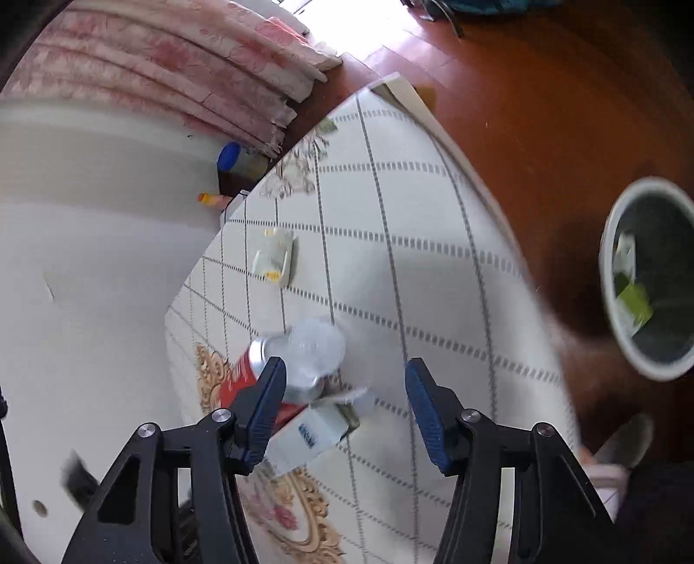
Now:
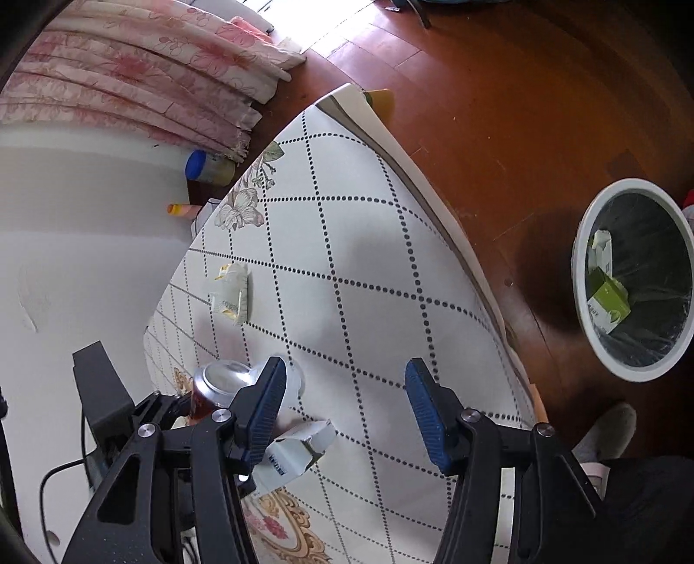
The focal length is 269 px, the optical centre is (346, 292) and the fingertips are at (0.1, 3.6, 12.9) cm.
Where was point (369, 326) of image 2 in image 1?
[422, 286]
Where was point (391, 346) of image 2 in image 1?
[444, 305]
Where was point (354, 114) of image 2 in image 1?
[404, 100]
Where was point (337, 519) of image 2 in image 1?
[361, 506]
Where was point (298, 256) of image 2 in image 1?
[349, 219]
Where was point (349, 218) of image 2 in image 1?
[404, 183]
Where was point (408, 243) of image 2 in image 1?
[462, 208]
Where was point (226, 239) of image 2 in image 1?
[271, 207]
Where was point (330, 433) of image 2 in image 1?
[369, 402]
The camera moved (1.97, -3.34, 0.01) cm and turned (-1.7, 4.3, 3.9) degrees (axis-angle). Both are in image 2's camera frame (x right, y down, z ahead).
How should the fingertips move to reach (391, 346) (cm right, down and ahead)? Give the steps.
In image 1: (444, 305)
Lens distortion: small
Without the rotation = (444, 305) rotated by (1.7, -4.3, -3.9) degrees = (422, 291)
Disparity in y = 291 - 346 = -55 px
Pixels from centre = 291 - 292 = -1 px
Depth = (focal length × move down - pixels from centre × move ahead) / disparity = (269 × (-3.34) - (-1) × 0.01) / (-55) = (-898.46 - (-0.01)) / (-55) = -898.45 / (-55) = 16.3 cm
Right of the camera = (x - centre x) × depth / focal length = (391 - 346) × 16.3 / 269 = 2.7 cm
Down from the camera = (y - centre y) × depth / focal length = (346 - 292) × 16.3 / 269 = 3.3 cm
From the fingertips = (right, down, depth) - fingertips = (2.7, 3.3, 16.3) - (0.1, 3.6, 12.9) = (2.6, -0.3, 3.4) cm
Between the fingers? no
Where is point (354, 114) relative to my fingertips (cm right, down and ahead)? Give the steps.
In image 1: (404, 100)
Lens distortion: too large to triangulate
Estimated depth ≈ 18.7 cm
Right of the camera ≈ 0.6 cm
Down from the camera ≈ -14.8 cm
From the fingertips = (right, down, depth) - fingertips = (0.6, -14.8, 18.7) - (0.1, 3.6, 12.9) = (0.5, -18.4, 5.8) cm
Between the fingers? no
